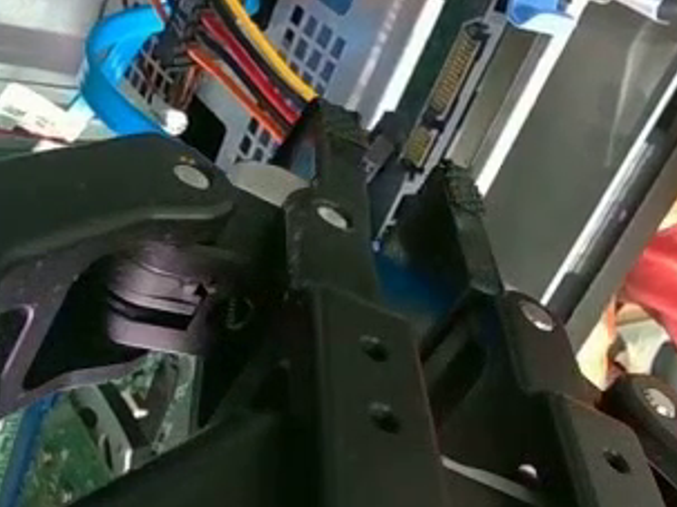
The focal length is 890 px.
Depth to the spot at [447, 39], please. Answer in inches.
Approximately 8 inches
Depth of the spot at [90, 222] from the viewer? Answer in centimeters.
Approximately 9 centimeters
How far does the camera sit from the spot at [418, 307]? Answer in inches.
Approximately 5 inches
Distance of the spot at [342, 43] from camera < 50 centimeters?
Yes
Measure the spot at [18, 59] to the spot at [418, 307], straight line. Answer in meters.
Approximately 0.23 meters
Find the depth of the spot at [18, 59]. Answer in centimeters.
Approximately 31 centimeters
